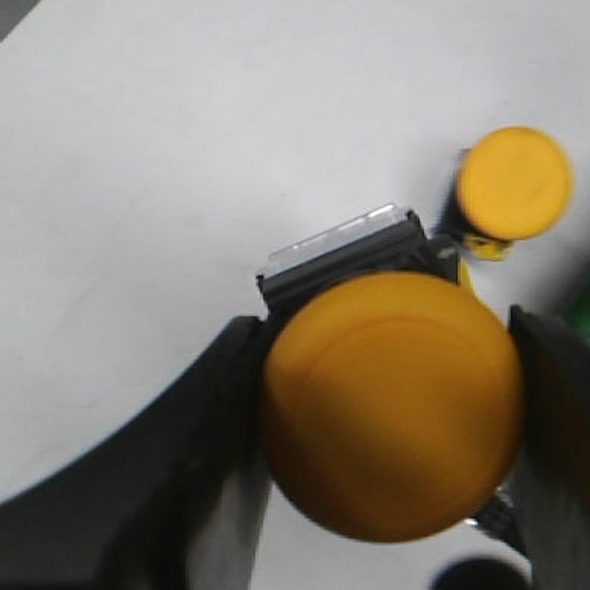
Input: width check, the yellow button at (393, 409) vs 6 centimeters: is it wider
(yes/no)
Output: no
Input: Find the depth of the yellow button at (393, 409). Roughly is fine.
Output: 4 inches
